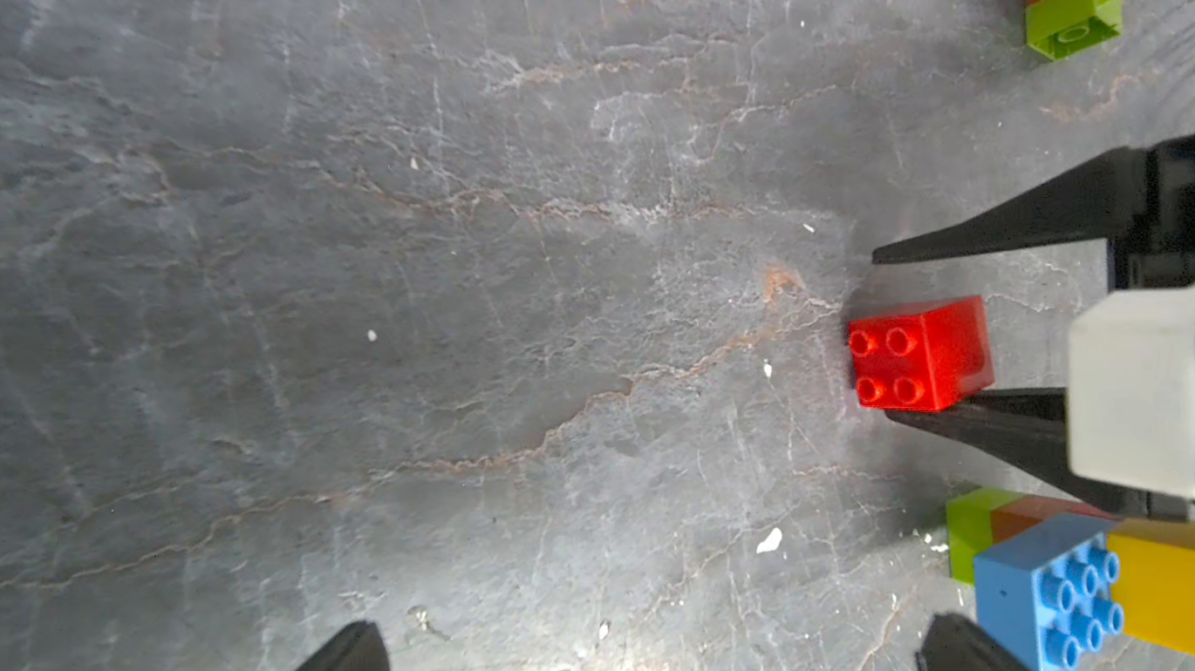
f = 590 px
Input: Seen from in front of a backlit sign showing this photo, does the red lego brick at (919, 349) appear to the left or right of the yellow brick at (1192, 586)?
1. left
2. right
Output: 1. left
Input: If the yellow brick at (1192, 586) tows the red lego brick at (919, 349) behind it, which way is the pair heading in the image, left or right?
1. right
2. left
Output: 1. right
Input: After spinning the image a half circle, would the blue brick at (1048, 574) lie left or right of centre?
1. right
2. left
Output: 2. left
